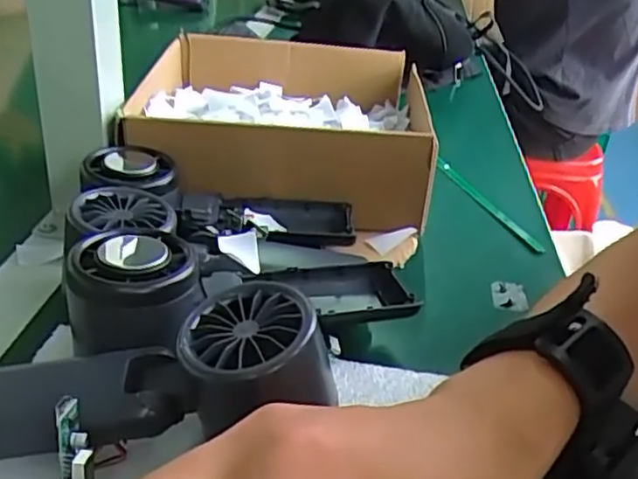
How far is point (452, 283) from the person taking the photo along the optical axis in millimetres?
411

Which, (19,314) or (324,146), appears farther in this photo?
(324,146)

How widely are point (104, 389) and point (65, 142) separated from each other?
21.8cm

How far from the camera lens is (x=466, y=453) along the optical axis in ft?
0.668

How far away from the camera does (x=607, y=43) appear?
1.269 meters

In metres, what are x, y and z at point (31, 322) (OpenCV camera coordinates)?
(-0.146, 0.042, 0.344)

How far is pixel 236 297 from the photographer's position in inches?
10.83

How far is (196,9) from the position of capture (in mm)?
1057

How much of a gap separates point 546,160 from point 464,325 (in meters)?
1.086

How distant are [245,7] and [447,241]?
4.825 feet

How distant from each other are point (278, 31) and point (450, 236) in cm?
43.7

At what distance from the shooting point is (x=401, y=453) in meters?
0.188

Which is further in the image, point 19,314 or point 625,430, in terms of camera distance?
point 19,314

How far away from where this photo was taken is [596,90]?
1.303 m

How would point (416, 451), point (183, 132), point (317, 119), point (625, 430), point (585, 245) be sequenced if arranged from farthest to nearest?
point (585, 245)
point (317, 119)
point (183, 132)
point (625, 430)
point (416, 451)

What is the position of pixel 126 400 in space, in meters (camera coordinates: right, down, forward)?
(-0.073, 0.061, 0.256)

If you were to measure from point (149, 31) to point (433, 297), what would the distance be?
0.821m

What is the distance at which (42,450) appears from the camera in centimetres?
25.2

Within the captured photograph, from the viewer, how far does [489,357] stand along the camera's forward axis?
0.267m

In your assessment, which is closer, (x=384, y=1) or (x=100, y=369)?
(x=100, y=369)

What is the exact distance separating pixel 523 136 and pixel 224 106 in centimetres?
92.2

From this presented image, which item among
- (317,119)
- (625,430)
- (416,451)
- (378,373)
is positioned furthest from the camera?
(317,119)

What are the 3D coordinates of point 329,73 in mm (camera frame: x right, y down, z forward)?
(10, -151, 618)
